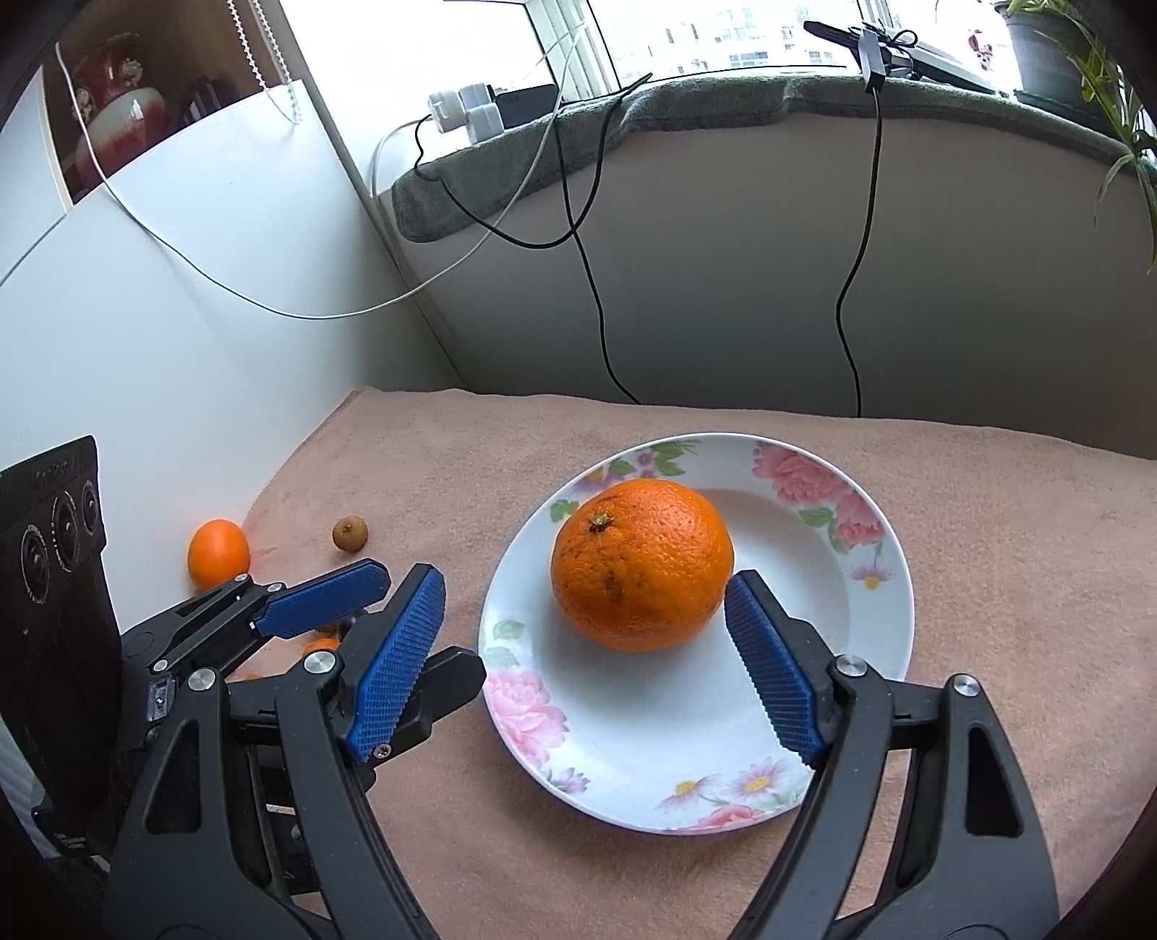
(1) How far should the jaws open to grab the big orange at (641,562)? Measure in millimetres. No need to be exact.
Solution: 68
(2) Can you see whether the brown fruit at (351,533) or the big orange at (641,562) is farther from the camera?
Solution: brown fruit
